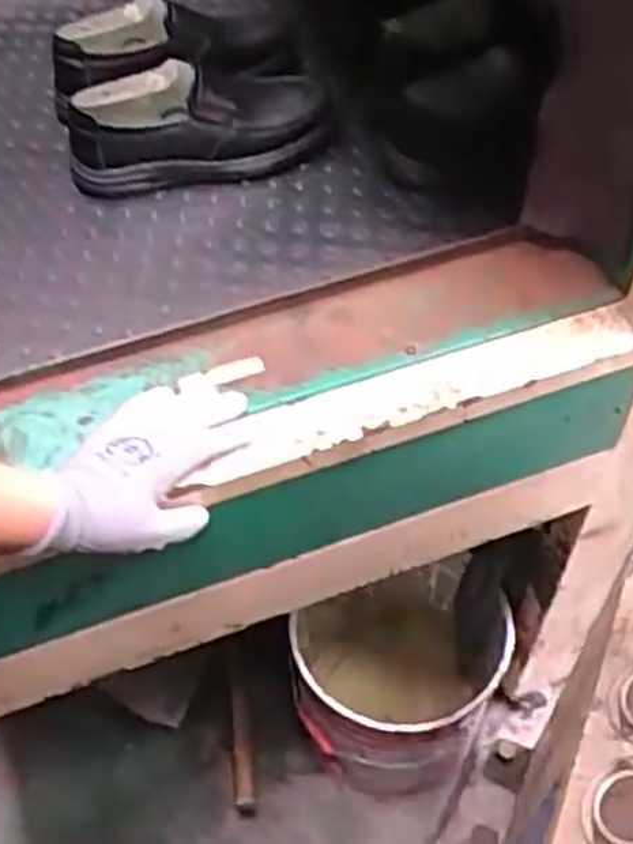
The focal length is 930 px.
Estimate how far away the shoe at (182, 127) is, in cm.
95.7
